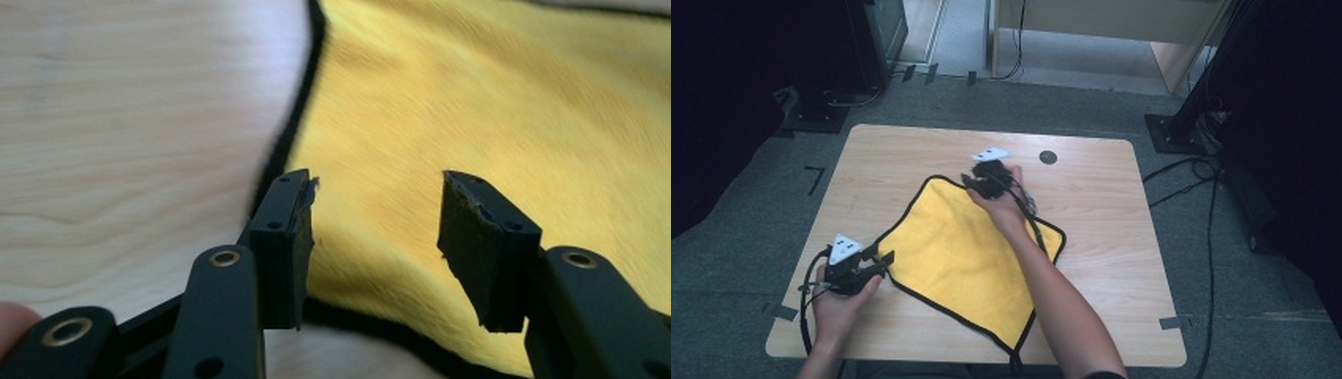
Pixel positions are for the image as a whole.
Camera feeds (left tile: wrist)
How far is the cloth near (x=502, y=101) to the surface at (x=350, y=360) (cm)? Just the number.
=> 16.6
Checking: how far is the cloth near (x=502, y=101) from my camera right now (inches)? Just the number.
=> 8.1
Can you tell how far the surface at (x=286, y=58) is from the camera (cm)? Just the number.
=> 20.9
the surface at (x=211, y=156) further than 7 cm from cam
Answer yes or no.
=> Yes.
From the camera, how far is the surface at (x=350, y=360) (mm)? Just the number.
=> 118
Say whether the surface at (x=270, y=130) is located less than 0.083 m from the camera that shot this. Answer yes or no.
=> No.
